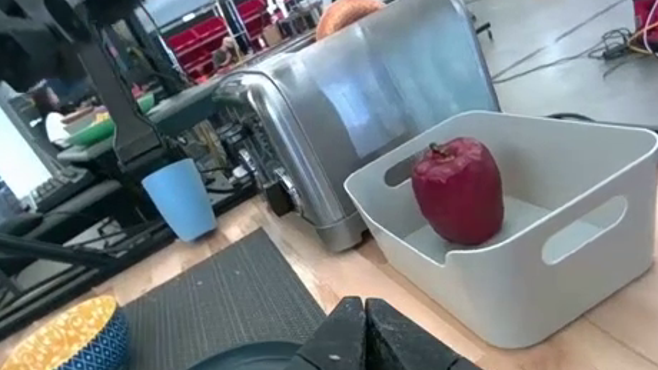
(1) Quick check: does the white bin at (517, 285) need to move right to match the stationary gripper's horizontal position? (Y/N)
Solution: N
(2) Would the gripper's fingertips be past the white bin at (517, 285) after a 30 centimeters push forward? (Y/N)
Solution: Y
